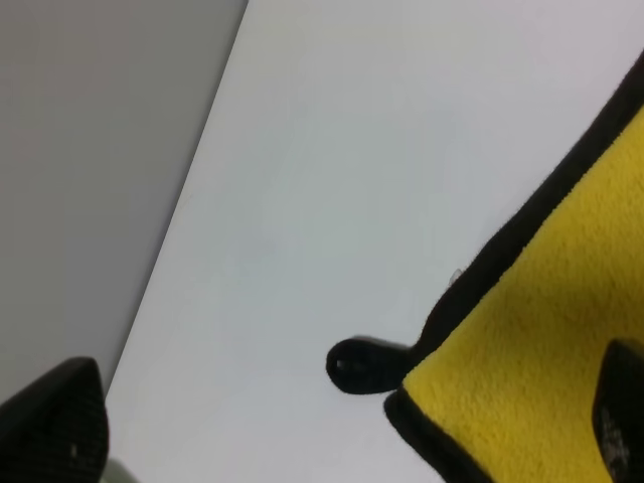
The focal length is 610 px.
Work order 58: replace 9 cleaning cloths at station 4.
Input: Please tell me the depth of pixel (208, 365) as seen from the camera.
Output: About 31.9 centimetres from the camera.
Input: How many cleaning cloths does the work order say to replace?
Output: The work order says to replace 9 cleaning cloths.
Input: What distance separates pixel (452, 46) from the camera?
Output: It's about 25.3 centimetres away.
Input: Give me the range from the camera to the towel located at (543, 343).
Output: It's about 18.3 centimetres away.
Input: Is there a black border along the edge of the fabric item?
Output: Yes, the fabric item has a black border along its edge.
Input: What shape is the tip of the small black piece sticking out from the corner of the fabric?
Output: Rounded
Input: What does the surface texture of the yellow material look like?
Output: The yellow material looks soft and fuzzy, like fleece or terry cloth.
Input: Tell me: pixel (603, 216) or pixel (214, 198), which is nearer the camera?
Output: That would be pixel (603, 216).
